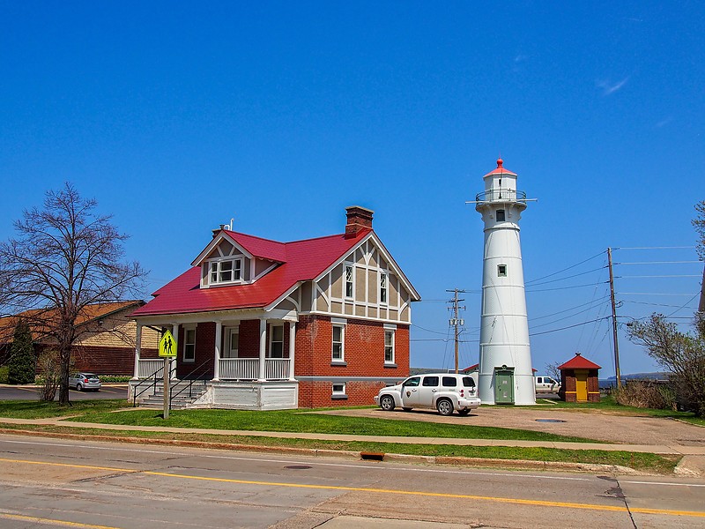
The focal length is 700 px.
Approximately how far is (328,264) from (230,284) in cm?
515

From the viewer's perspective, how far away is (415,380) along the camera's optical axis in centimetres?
2878

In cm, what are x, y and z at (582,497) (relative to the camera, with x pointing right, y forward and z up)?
(357, 1087, -363)

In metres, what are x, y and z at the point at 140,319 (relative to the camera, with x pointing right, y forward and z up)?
(-10.45, 34.44, -2.72)

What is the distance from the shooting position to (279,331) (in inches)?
1283

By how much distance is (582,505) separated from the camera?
33.5 ft

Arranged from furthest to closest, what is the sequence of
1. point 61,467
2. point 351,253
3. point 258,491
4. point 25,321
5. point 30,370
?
1. point 30,370
2. point 351,253
3. point 25,321
4. point 61,467
5. point 258,491

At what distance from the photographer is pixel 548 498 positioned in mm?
10727

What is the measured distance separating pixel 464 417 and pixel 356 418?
16.4 feet

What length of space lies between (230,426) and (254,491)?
1082cm

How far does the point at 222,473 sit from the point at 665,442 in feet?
39.8

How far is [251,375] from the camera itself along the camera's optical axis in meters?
30.2

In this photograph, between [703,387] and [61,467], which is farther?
[703,387]

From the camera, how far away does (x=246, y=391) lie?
96.4 feet

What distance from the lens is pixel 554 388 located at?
69.7m

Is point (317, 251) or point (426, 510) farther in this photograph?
point (317, 251)

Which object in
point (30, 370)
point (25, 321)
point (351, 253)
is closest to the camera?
point (25, 321)

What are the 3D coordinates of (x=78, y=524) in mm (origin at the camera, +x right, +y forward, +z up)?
(-3452, 8812, -3275)

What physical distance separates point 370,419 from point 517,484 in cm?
1217

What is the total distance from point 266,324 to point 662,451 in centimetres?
1891

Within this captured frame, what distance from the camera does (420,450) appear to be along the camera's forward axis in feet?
53.0

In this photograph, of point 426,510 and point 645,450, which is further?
point 645,450

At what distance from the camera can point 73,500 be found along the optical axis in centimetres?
1043
